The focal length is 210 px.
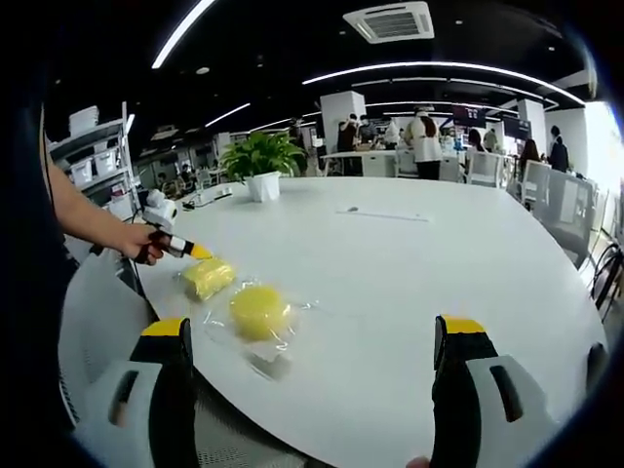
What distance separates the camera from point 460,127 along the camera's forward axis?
2.246 metres

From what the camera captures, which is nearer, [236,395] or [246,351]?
[236,395]

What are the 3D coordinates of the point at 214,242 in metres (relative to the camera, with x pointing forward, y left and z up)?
(0.564, 0.294, -0.037)

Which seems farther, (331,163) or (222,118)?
(222,118)

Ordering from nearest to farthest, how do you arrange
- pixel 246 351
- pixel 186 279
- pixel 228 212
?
pixel 246 351
pixel 186 279
pixel 228 212

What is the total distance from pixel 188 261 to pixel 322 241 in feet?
1.165

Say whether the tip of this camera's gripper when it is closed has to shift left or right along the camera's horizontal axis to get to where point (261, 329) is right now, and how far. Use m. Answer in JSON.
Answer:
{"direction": "left", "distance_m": 0.075}

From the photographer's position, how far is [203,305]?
1.014ft

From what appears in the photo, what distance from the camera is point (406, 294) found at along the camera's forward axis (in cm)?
28.1

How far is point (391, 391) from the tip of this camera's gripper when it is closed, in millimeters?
132

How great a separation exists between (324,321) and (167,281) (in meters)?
0.381

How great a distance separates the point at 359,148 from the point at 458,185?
3432 millimetres

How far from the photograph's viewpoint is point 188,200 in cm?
143.2

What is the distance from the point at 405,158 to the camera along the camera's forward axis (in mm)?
2859

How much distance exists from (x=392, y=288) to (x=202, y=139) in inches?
284.32

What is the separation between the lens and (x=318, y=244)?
47.4 centimetres

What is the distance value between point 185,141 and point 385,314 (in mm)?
7070

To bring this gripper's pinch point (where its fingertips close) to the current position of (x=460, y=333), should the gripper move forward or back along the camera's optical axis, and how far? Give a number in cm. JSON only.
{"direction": "back", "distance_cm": 5.6}

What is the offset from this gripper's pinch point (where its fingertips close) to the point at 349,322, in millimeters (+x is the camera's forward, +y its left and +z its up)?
(126, -37, -69)

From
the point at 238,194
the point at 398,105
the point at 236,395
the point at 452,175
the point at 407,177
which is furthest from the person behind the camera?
the point at 398,105

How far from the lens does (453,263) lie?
320mm

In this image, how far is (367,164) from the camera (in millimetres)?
3079

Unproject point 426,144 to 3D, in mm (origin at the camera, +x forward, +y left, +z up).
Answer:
(2146, -1424, 1071)

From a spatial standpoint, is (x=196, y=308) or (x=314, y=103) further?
(x=314, y=103)

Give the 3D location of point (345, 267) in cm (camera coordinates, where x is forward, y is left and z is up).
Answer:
(37.3, -6.0, -7.0)

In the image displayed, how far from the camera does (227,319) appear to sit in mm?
279

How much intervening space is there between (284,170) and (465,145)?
9.936ft
